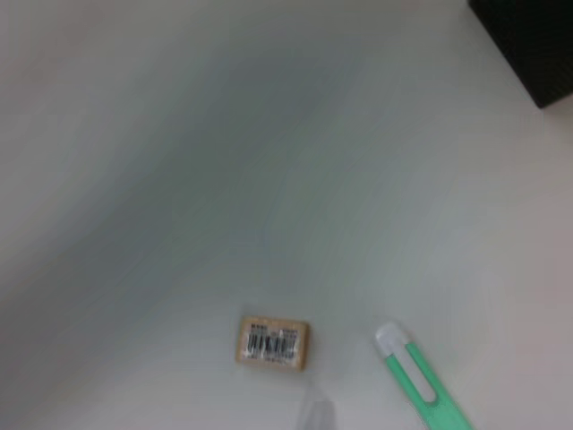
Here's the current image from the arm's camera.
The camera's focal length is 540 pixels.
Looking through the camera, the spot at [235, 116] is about 299 mm away.
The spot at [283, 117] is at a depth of 293 mm.
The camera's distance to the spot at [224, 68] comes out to 308 mm.
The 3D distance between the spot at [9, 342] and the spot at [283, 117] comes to 189 mm.
